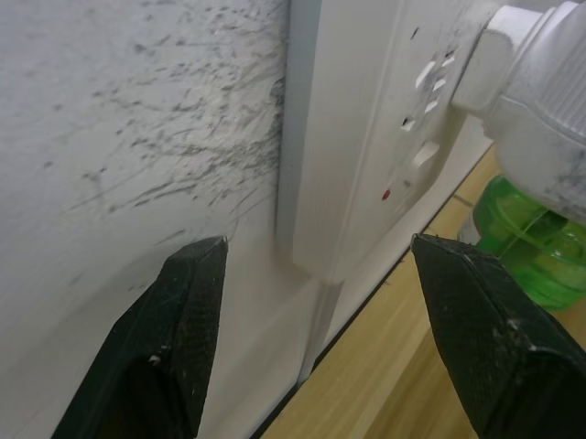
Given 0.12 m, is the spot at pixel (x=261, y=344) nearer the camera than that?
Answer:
no
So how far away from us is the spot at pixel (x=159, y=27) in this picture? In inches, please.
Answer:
Its depth is about 2.5 in.
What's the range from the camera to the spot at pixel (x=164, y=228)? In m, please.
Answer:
Around 0.088 m.
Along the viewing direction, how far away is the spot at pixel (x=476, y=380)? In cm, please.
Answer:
It's 6.6 cm away.
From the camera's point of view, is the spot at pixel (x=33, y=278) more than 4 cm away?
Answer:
yes
